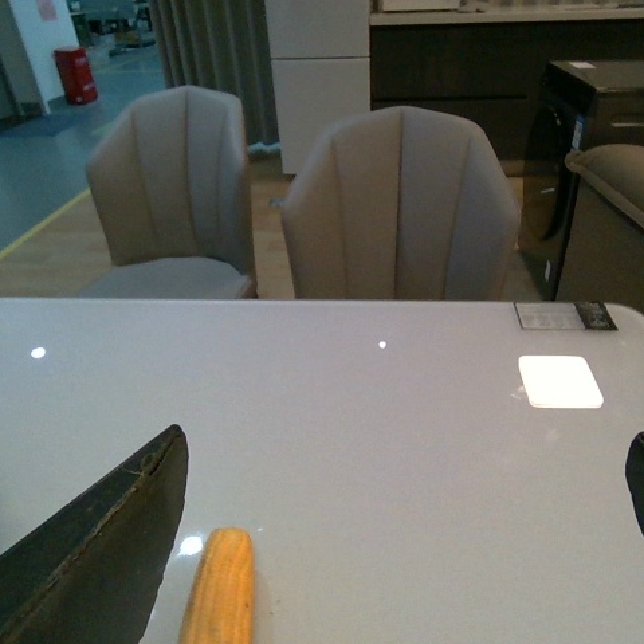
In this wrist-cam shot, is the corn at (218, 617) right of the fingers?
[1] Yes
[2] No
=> 2
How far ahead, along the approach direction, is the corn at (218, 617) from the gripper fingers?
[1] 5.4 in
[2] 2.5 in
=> 1
